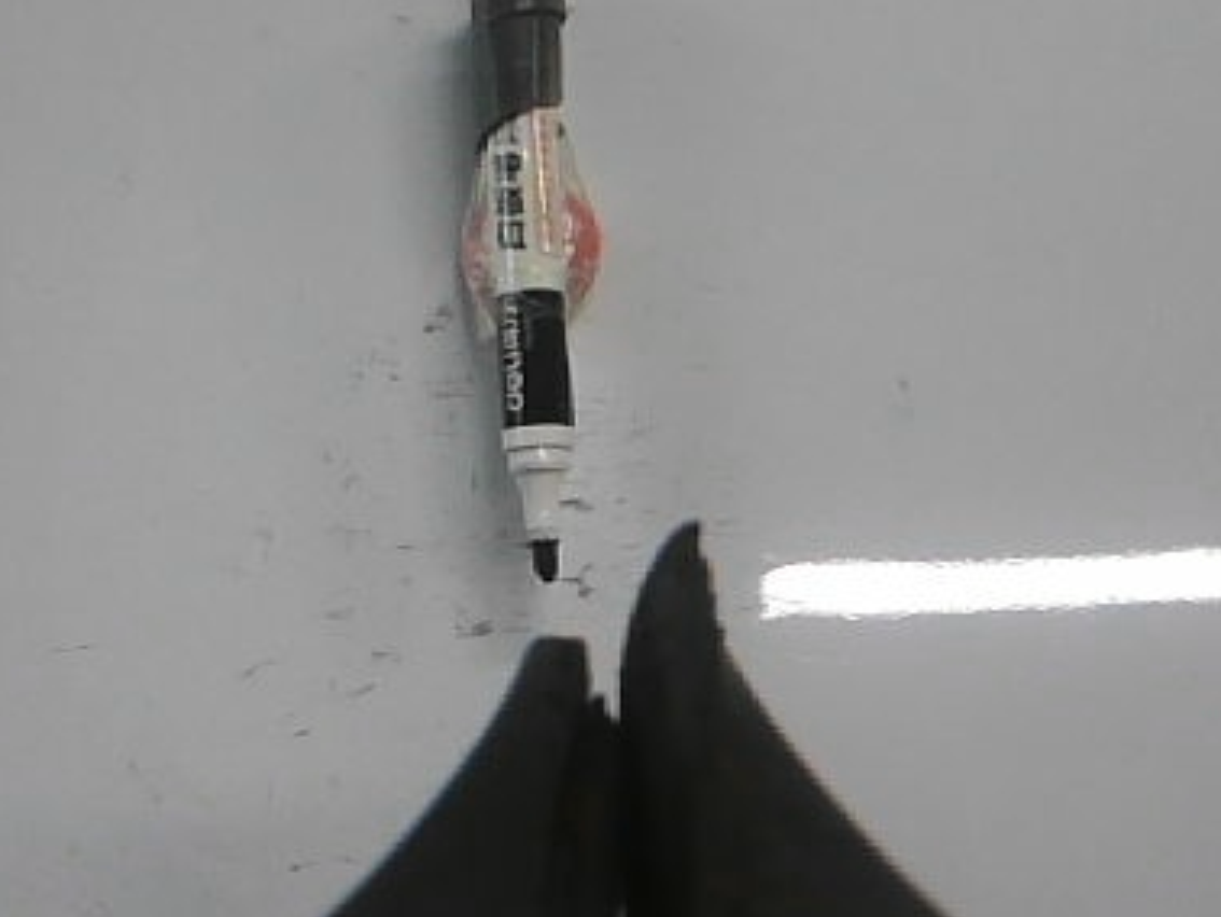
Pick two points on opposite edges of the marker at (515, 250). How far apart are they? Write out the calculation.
True size ≈ 2.9 cm
Opposite edges: (463, 250), (599, 250)
Size in the image = 599 - 463 = 136 px
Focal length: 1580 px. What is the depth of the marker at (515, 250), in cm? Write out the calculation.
Distance = focal length × true size / size in the image = 1580 × 2.9 / 136 = 33.7 cm
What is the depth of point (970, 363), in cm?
34.3
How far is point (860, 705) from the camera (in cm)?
32.9
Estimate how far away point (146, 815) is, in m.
0.327
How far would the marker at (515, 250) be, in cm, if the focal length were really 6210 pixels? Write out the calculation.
Distance = focal length × true size / size in the image = 6210 × 2.9 / 136 = 132.4 cm
